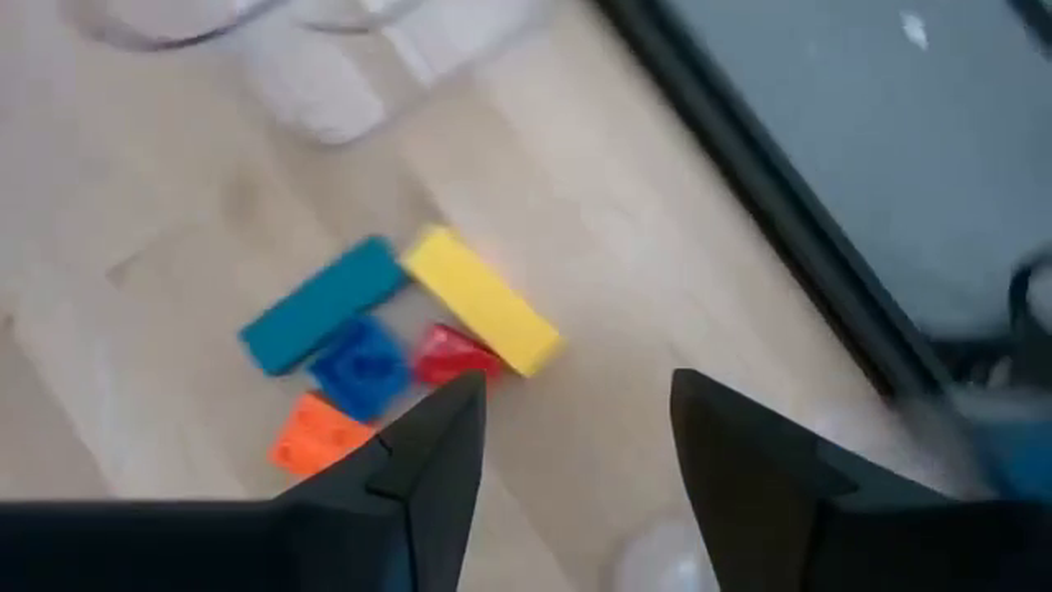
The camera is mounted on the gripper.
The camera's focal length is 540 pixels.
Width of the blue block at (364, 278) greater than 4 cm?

No.

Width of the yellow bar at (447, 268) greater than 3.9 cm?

No.

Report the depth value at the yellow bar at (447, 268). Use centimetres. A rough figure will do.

22 cm.

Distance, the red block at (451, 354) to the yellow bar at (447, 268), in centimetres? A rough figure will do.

4 cm.

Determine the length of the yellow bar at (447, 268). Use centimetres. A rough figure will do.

7 cm.

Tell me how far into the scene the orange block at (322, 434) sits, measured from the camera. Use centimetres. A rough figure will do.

21 cm.

